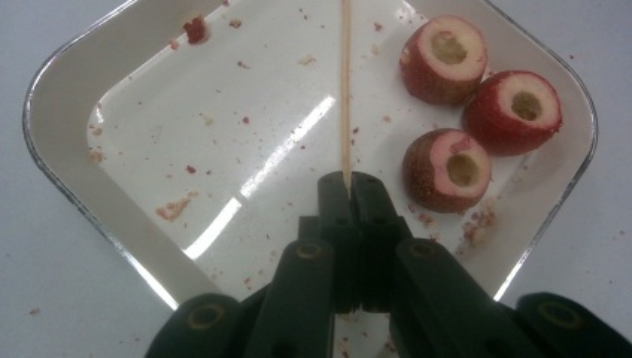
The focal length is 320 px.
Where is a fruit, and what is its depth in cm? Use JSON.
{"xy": [446, 170], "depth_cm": 10.2}
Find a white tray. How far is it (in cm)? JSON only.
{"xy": [134, 100], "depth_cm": 11.5}
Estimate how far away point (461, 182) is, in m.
0.104
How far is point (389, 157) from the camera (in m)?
0.120
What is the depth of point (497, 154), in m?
0.121
